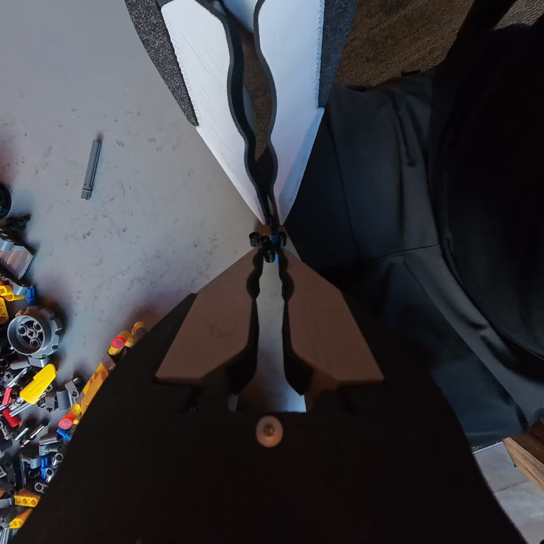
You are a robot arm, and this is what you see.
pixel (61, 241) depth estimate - 17.7 centimeters
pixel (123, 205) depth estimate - 17.1 centimeters
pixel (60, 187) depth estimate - 17.4 centimeters
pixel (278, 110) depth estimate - 10.2 centimeters
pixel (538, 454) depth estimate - 66.6 centimeters
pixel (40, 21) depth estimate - 16.5 centimeters
